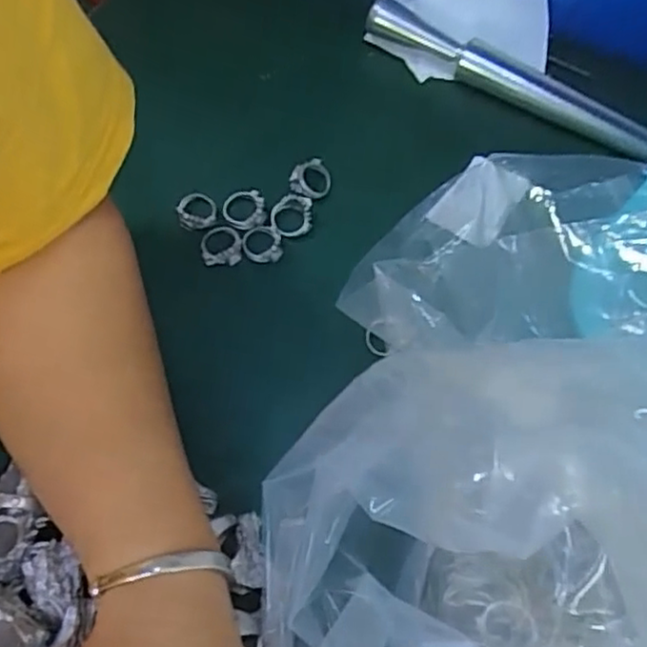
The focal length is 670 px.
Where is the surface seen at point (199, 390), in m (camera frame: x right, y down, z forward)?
(-0.062, 0.034, 0.331)

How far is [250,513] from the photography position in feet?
1.012

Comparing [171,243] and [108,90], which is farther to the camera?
[171,243]

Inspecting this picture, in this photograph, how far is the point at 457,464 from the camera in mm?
257

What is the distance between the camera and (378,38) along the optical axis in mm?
424

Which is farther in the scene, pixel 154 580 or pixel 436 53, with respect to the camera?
pixel 436 53

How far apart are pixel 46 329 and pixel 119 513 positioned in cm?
8.2

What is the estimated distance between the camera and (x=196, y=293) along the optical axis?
13.98 inches

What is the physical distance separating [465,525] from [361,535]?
0.042 m

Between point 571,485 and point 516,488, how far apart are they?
0.064 ft

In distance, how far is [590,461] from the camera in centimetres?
24.7

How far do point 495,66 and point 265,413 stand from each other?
243mm

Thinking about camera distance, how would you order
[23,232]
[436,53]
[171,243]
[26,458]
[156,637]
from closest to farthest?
[156,637]
[23,232]
[26,458]
[171,243]
[436,53]

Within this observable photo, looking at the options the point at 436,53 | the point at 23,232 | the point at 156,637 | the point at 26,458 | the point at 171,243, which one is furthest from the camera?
the point at 436,53

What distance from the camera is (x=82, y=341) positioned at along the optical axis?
10.48 inches

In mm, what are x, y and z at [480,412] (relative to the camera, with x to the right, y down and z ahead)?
(58, 33, 248)

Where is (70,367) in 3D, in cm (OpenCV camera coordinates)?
(-10.0, 1.8, 26.0)

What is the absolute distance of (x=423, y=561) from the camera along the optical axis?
26.7cm

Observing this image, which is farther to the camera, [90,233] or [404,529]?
[90,233]

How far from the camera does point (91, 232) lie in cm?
29.3

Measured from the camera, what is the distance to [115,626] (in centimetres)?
21.3

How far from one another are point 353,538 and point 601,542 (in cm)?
9.5
